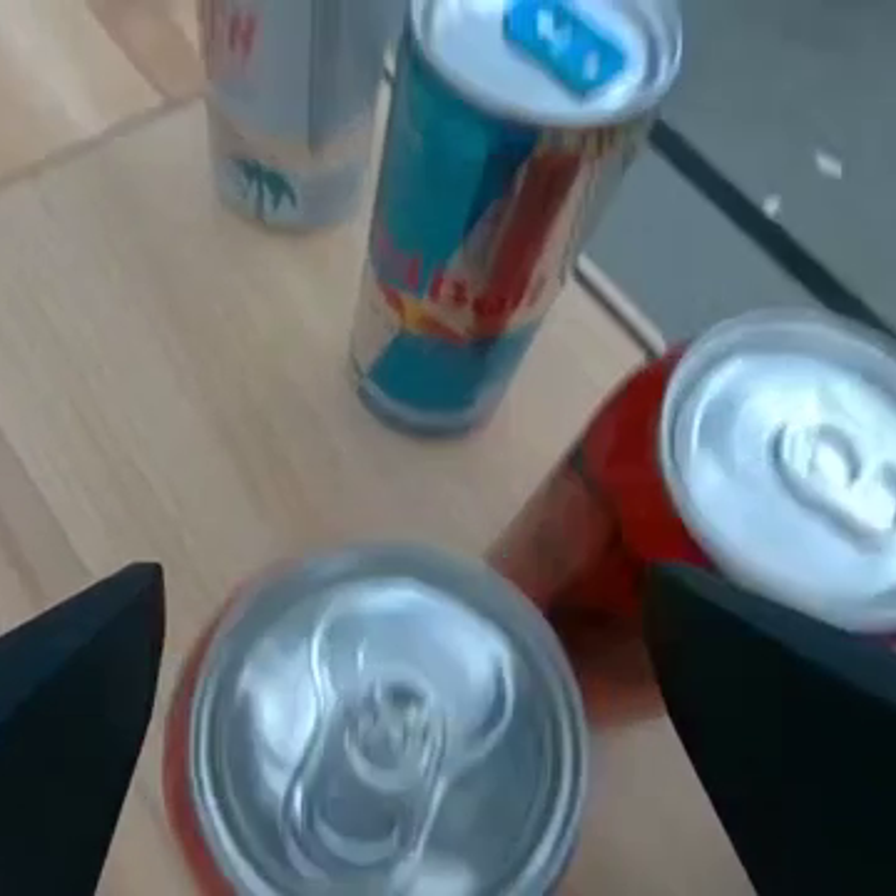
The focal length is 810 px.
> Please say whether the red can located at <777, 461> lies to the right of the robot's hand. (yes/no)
yes
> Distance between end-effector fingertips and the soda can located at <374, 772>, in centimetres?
2.4 centimetres
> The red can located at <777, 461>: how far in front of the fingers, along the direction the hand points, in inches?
1.0 inches
